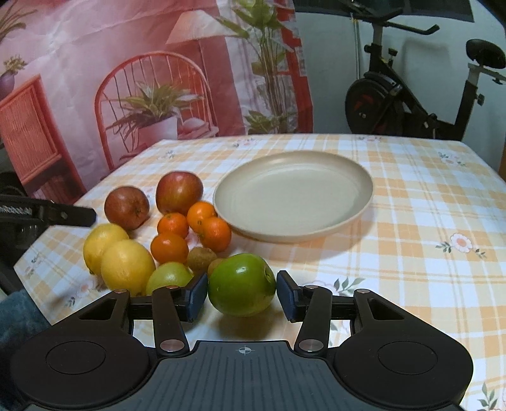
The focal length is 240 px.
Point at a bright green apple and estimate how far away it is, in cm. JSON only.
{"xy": [242, 285], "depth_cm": 12.8}
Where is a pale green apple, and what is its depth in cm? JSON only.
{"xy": [168, 277], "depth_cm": 17.5}
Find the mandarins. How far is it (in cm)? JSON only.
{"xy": [172, 224], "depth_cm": 25.7}
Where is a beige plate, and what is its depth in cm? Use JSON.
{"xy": [357, 180], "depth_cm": 27.1}
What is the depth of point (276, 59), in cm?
80.8
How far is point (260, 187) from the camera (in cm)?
32.1
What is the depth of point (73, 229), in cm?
36.2
